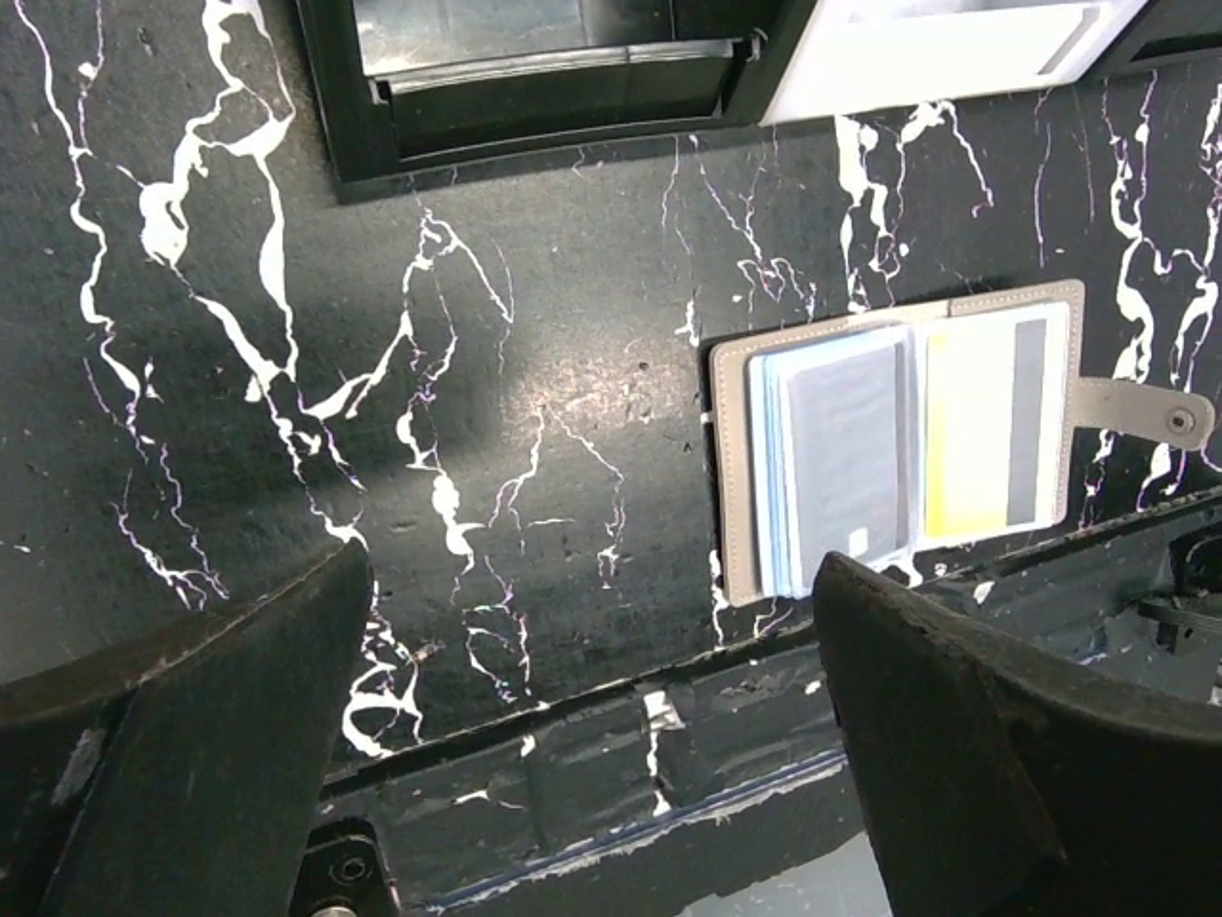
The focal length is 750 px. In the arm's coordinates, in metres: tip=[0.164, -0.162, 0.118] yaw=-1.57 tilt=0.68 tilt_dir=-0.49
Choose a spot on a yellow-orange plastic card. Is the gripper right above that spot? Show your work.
Yellow-orange plastic card: pixel (984, 421)
Spot straight below the gripper: (479, 436)
Error right in the image: about 0.196 m
Error up in the image: about -0.005 m
Image right, in the arm's axes = (cos(yaw), sin(yaw)) = (cos(-1.57), sin(-1.57)) = (0.001, -1.000)
Image up, in the arm's axes = (-sin(yaw), cos(yaw)) = (1.000, 0.001)
Move = error right * image right + error up * image up = 0.196 * (0.001, -1.000) + (-0.005) * (1.000, 0.001) = (-0.005, -0.196) m
New position = tip + move = (0.164, -0.162) + (-0.005, -0.196) = (0.159, -0.358) m
Distance to move = sqrt((-0.005)^2 + (-0.196)^2) = 0.196 m
Lined up (within 0.02 m)? 0.196 >= 0.02, so no
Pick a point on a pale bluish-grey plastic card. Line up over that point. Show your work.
Pale bluish-grey plastic card: pixel (841, 449)
Spot straight below the gripper: (479, 436)
Error right in the image: about 0.130 m
Error up in the image: about -0.012 m
Image right, in the arm's axes = (cos(yaw), sin(yaw)) = (cos(-1.57), sin(-1.57)) = (0.001, -1.000)
Image up, in the arm's axes = (-sin(yaw), cos(yaw)) = (1.000, 0.001)
Move = error right * image right + error up * image up = 0.130 * (0.001, -1.000) + (-0.012) * (1.000, 0.001) = (-0.012, -0.130) m
New position = tip + move = (0.164, -0.162) + (-0.012, -0.130) = (0.152, -0.292) m
Distance to move = sqrt((-0.012)^2 + (-0.130)^2) = 0.131 m
Lined up already (within 0.02 m)? 0.131 >= 0.02, so no
